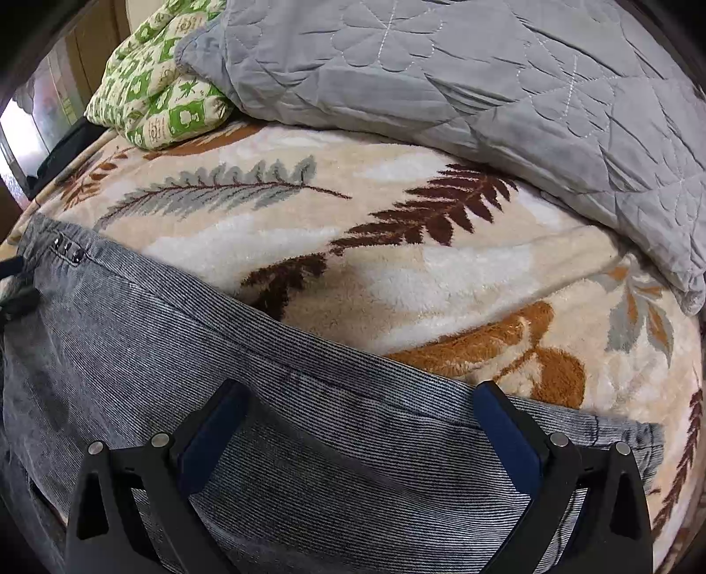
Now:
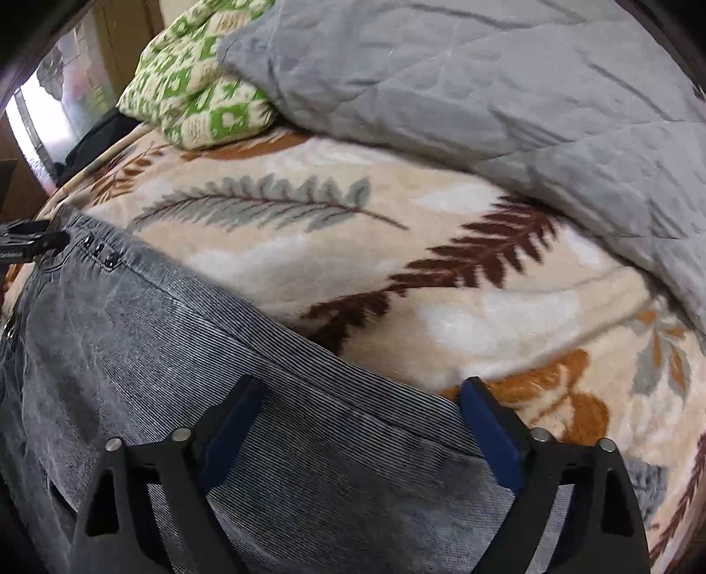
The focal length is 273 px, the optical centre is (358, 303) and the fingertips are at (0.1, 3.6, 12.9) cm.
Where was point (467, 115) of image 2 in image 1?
[407, 87]
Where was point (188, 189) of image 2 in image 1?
[148, 185]
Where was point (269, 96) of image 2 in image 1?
[223, 91]
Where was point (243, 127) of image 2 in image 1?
[200, 123]
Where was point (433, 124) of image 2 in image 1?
[375, 99]
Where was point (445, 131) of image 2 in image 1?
[386, 104]
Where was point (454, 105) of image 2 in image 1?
[394, 79]
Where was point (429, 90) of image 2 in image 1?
[369, 67]
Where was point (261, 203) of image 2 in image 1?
[214, 189]
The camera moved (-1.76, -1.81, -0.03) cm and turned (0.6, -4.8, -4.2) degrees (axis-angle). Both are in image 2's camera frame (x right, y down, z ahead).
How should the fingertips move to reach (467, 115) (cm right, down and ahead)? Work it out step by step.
Same point in image 1: (407, 87)
Lens distortion: too large to triangulate
Depth by eye ≈ 14.1 cm
Right of the camera ≈ 7.4 cm
Down from the camera ≈ -12.7 cm
From the fingertips = (right, down, depth) − fingertips = (7.4, -12.7, 14.1) − (0.1, 3.6, 12.9) = (7.3, -16.3, 1.2) cm
Between the fingers? no
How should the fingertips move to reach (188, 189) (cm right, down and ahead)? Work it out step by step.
Same point in image 1: (148, 185)
Lens distortion: too large to triangulate
Depth by eye ≈ 20.4 cm
Right of the camera ≈ -16.1 cm
Down from the camera ≈ -10.8 cm
From the fingertips = (right, down, depth) − fingertips = (-16.1, -10.8, 20.4) − (0.1, 3.6, 12.9) = (-16.2, -14.4, 7.5) cm
Between the fingers? no
